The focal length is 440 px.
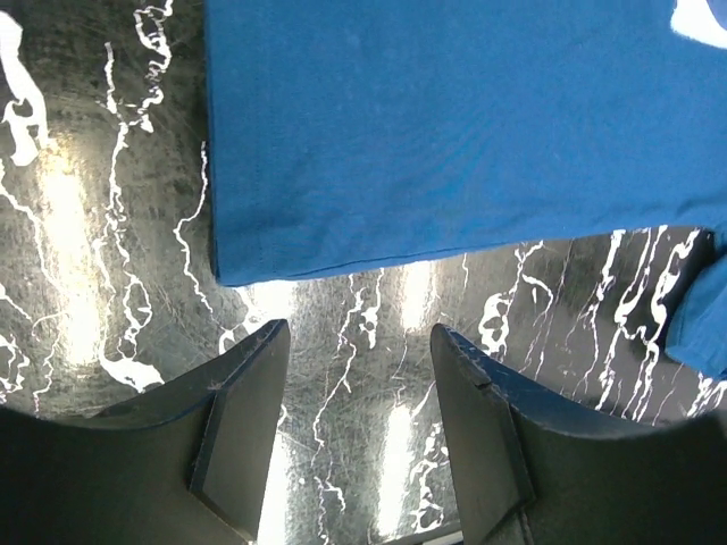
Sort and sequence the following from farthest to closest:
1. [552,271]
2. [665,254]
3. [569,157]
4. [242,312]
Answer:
[665,254] > [552,271] > [569,157] > [242,312]

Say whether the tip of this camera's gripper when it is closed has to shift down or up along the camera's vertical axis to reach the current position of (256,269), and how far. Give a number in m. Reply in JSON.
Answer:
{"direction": "up", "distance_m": 0.023}

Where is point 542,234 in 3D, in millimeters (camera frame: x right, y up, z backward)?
(112, 27, -280)

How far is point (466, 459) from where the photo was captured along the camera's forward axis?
0.334ft

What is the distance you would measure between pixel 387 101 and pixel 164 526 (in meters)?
0.199

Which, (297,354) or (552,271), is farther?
(552,271)

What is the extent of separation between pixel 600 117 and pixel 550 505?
0.271 m

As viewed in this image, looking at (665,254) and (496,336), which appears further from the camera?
(665,254)

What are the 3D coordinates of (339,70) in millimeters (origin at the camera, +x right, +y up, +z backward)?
(-12, 95, -203)

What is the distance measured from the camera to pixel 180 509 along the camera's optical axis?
0.066m

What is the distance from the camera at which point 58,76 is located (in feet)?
0.544

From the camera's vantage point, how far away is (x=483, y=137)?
243 mm

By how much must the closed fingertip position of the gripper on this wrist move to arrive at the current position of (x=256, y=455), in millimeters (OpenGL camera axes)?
(-25, -24, 43)

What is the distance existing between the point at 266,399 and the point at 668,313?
381 mm

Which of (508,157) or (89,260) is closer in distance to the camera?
(89,260)

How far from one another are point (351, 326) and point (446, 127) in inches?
4.75

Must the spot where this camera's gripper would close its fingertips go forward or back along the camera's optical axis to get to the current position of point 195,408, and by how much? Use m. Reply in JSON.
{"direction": "back", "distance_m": 0.075}

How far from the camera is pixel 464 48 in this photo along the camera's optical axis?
0.221 metres

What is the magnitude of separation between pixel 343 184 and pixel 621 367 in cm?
30.1

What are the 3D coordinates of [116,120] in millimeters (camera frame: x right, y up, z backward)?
(-101, 63, -178)

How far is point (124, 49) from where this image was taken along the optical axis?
0.171 m

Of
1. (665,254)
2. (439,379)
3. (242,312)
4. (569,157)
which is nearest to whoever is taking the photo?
(439,379)

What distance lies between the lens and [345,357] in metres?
0.261

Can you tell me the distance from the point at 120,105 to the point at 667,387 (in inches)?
19.00

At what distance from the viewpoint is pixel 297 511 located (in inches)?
11.42

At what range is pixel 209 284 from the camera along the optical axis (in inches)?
8.48

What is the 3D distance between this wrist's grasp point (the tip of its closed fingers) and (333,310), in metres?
0.099
